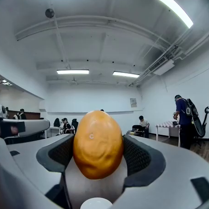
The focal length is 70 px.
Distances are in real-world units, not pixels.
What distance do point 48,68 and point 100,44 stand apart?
267.9cm

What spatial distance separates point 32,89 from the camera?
7.400 feet

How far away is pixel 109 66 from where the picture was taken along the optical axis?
321.8 centimetres

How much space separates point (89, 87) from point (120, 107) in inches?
90.44

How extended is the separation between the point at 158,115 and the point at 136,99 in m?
1.703

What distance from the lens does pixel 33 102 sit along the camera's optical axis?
298.7 centimetres

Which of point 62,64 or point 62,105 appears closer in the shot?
point 62,64

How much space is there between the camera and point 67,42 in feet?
5.826

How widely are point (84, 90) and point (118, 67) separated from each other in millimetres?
2377

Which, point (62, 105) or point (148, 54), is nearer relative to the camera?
point (148, 54)

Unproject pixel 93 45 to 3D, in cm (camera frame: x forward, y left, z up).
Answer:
(208.2, 36.9, 220.9)

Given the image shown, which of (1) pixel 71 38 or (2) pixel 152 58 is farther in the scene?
(2) pixel 152 58

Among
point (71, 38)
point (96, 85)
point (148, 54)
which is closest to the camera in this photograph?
point (71, 38)

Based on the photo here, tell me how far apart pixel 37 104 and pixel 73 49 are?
12.417 feet

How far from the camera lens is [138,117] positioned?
14.806 ft

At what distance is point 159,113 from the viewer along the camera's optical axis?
3375 millimetres

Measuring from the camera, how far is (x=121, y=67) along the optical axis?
336.2 cm

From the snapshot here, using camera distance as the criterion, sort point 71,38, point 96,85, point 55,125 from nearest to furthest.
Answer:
point 71,38, point 55,125, point 96,85

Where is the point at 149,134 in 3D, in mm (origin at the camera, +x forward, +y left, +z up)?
(3923, -2864, -1866)

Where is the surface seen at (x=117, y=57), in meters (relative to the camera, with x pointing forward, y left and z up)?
(2.759, -0.623, 2.064)

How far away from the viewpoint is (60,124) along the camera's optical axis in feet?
11.404

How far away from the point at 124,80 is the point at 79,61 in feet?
9.689

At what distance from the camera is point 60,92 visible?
3.781 metres
